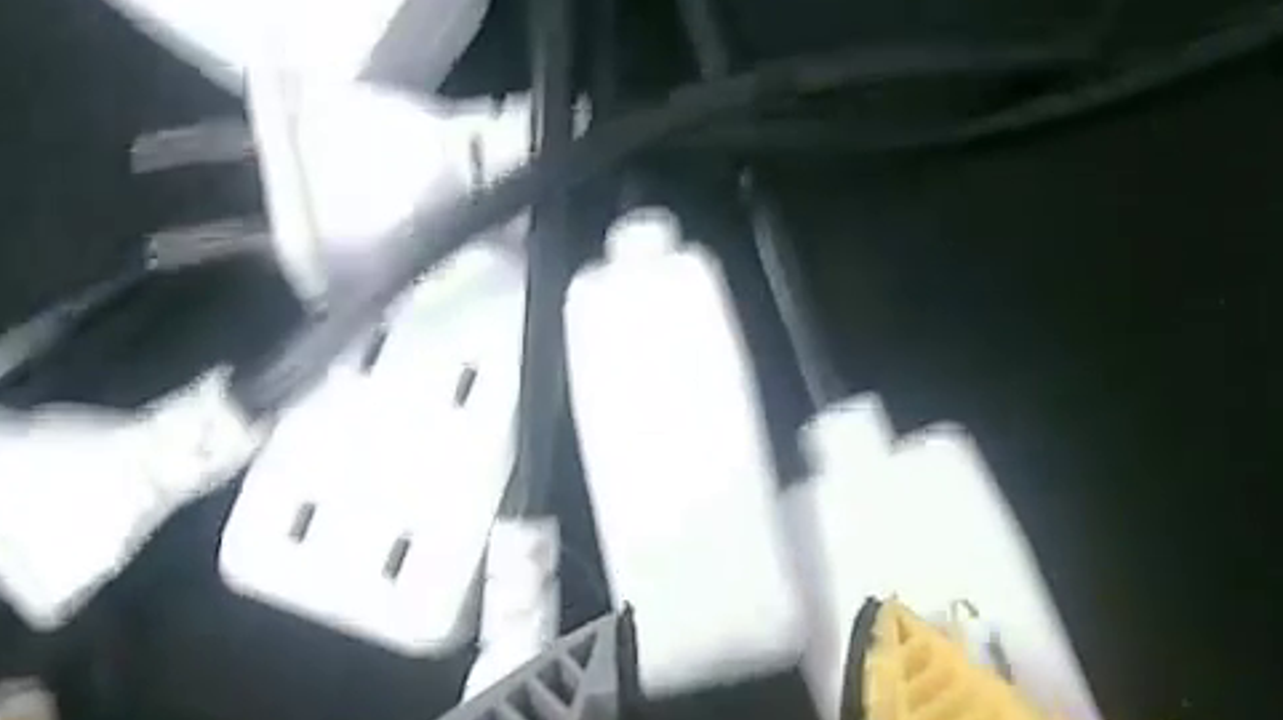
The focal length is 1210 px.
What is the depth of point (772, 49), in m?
0.17
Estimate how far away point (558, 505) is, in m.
0.16
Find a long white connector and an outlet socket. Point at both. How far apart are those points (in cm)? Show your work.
Long white connector: pixel (670, 425), depth ~ 15.0 cm
Outlet socket: pixel (385, 481), depth ~ 15.5 cm
Difference in the image plane ~ 3.7 cm
Depth difference = 15.5 - 15.0 = 0.5 cm
Total distance = sqrt(difference in the image plane**2 + depth difference**2) = sqrt(3.7**2 + 0.5**2) = 3.7 cm
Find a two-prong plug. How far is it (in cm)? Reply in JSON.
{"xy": [358, 150], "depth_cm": 15.2}
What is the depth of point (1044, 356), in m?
0.17
